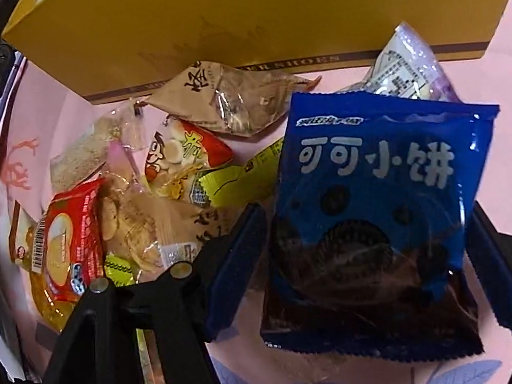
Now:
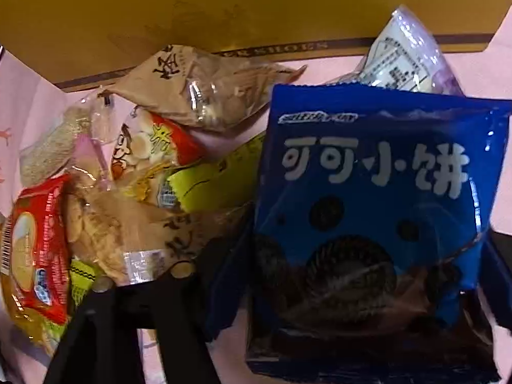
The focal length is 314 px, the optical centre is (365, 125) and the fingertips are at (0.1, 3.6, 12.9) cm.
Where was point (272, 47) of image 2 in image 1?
[290, 61]
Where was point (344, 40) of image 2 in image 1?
[354, 53]
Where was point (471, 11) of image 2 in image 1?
[466, 24]
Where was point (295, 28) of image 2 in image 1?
[310, 44]
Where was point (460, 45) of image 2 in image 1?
[459, 53]
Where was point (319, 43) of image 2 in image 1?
[331, 56]
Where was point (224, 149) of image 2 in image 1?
[250, 152]
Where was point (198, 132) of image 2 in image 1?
[227, 138]
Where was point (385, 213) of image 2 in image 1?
[384, 201]
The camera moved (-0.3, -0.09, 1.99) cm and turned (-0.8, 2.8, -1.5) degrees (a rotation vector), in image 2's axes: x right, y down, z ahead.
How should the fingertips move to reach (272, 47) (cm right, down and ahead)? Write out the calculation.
Same point in image 1: (290, 61)
Lens distortion: small
Corrected for the turn = (290, 61) rotated by (0.8, -2.8, 1.5) degrees = (275, 53)
Parallax in y = 53 - 47 = 6 px, too small to triangulate
Depth: about 15.3 cm
Right of the camera: about -4.8 cm
Down from the camera: about -4.0 cm
From the fingertips = (right, down, depth) - fingertips = (-4.8, -4.0, 15.3) - (0.1, 3.6, 12.9) = (-4.9, -7.6, 2.4) cm
Would closing now pinch that exact spot? no
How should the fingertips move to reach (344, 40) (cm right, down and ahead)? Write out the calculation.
Same point in image 1: (354, 53)
Lens distortion: small
Corrected for the turn = (354, 53) rotated by (0.8, -2.8, 1.5) degrees = (340, 48)
Parallax in y = 48 - 40 = 8 px, too small to triangulate
Depth: about 15.3 cm
Right of the camera = (x - centre x) * depth / focal length = (344 - 365) * 15.3 / 314 = -1.0 cm
Down from the camera = (y - centre y) * depth / focal length = (40 - 125) * 15.3 / 314 = -4.1 cm
From the fingertips = (right, down, depth) - fingertips = (-1.0, -4.1, 15.3) - (0.1, 3.6, 12.9) = (-1.1, -7.7, 2.4) cm
Would closing now pinch that exact spot? no
